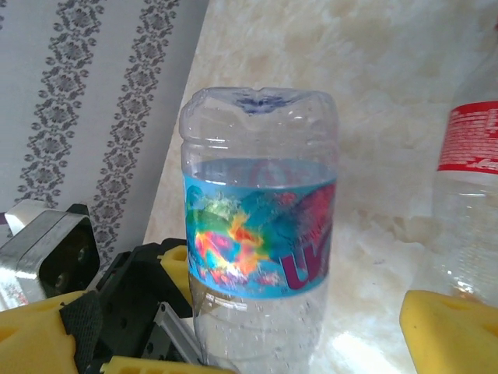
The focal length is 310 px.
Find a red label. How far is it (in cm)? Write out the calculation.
Location: (469, 149)
Endpoints: (468, 104), (468, 171)
Apparent span = 171 - 104 = 67 px
True span ≈ 4.6 cm
Distance = focal length · true span / apparent span = 310 · 4.6 / 67 = 21.3 cm
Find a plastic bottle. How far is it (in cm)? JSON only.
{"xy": [461, 265], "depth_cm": 23.9}
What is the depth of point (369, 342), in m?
0.28
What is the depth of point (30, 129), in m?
0.55
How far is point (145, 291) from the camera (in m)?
0.21
